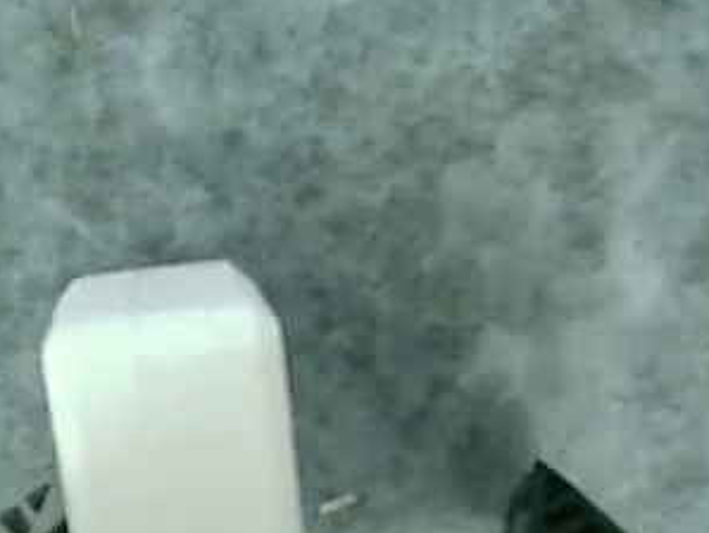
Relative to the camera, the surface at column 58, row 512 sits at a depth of 4.3 inches.
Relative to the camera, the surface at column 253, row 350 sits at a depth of 3.7 inches.
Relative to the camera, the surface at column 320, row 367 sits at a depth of 4.8 inches.
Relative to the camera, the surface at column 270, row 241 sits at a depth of 4.7 inches.
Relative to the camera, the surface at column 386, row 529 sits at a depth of 5.0 inches.
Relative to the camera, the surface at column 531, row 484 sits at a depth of 4.7 inches.
